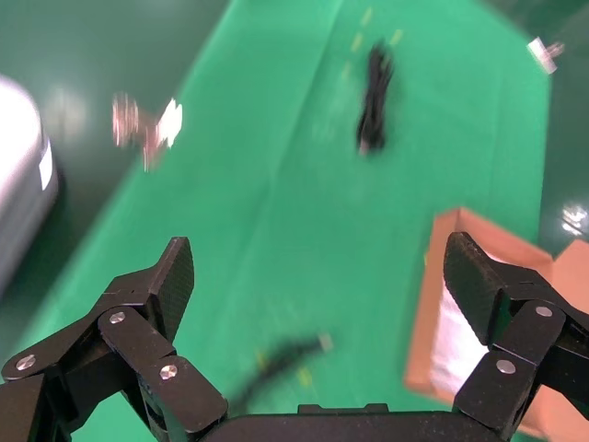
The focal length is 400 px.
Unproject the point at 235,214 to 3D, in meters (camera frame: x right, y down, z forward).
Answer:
(-0.070, -0.008, 0.472)

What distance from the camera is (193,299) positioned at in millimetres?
430

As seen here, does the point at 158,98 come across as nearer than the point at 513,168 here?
Yes

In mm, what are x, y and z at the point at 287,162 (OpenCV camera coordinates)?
(-9, -75, 519)

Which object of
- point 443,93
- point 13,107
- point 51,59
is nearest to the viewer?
point 13,107

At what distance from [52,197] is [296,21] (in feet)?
1.345

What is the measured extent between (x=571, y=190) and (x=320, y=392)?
0.615m

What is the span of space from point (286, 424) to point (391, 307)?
0.477 meters

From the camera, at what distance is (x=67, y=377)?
88mm

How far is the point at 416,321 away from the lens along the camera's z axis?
526 millimetres

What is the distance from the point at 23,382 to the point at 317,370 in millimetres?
410

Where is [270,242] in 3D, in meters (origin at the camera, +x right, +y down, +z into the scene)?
(-0.029, 0.026, 0.480)

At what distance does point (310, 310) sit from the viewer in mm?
475

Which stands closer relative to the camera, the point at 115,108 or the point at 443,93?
the point at 115,108

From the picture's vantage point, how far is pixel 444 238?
56.5 cm

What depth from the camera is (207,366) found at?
1.366 ft

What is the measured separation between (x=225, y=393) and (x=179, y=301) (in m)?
0.328

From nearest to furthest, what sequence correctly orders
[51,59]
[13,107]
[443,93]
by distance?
[13,107] → [51,59] → [443,93]

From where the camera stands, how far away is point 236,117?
50.8 centimetres

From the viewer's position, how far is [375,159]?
1.889 ft

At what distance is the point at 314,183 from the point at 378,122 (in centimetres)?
14.8

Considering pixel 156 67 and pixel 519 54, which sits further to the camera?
pixel 519 54

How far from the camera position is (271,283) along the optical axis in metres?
0.467
